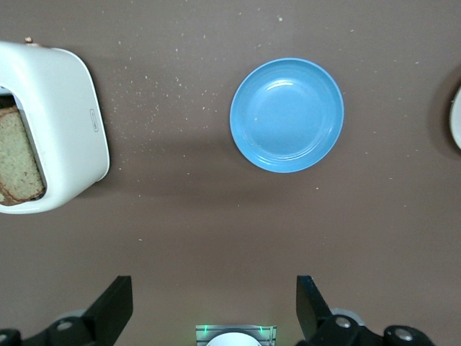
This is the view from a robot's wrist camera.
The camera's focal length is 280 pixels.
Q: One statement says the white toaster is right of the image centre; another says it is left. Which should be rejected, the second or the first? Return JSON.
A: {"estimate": "the first"}
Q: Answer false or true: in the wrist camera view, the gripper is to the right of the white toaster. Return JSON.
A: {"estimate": "true"}
